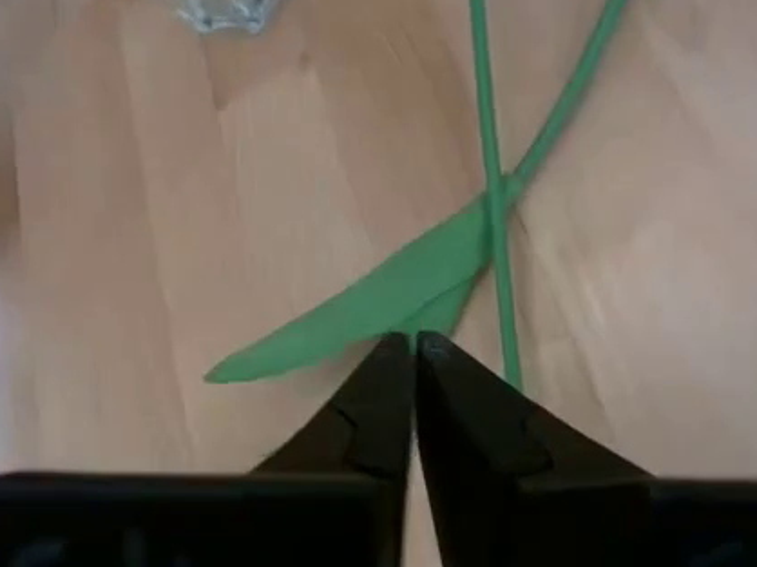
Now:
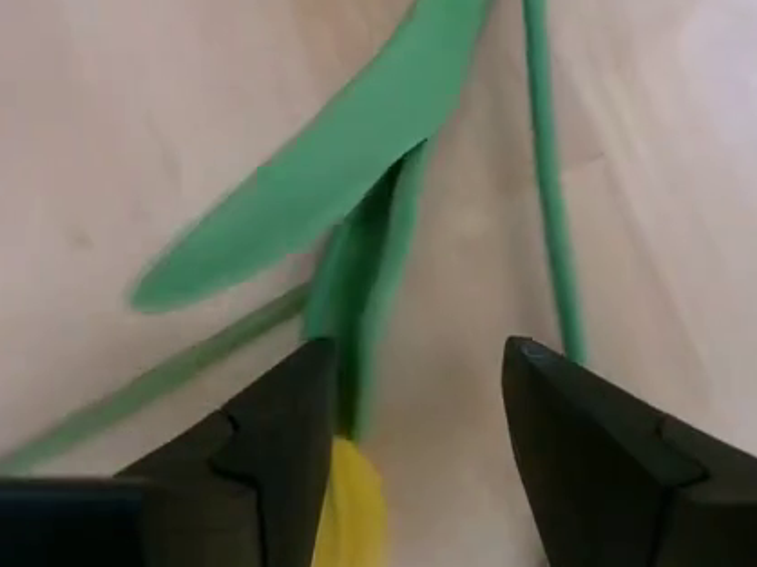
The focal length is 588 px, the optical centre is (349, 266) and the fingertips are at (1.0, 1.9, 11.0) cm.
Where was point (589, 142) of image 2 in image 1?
[560, 325]
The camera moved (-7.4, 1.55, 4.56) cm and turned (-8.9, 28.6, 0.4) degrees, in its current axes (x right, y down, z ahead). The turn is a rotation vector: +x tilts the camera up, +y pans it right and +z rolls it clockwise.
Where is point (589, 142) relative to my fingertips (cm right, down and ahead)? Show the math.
In image 1: (560, 325)
Lens distortion: small
Without the rotation = (560, 325) rotated by (8.9, -28.6, -0.4) degrees = (257, 231)
Shift in x = 257 − 589 = -332 px
Pixels from centre = 257 − 349 = -92 px
Depth = (focal length × move right − pixels from centre × move ahead) ÷ shift = (588 × (-7.4) − (-92) × 4.56) ÷ (-332) = (-4351.2 − (-419.52)) ÷ (-332) = -3931.68 ÷ (-332) = 11.8 cm
Right of the camera = (x − centre x) × depth ÷ focal length = (589 − 349) × 11.8 ÷ 588 = 4.8 cm
Down from the camera = (y − centre y) × depth ÷ focal length = (142 − 266) × 11.8 ÷ 588 = -2.5 cm
From the fingertips = (right, down, depth) − fingertips = (4.8, -2.5, 11.8) − (1.0, 1.9, 11.0) = (3.8, -4.4, 0.8) cm
If I closed now, would that point be between the fingertips? no
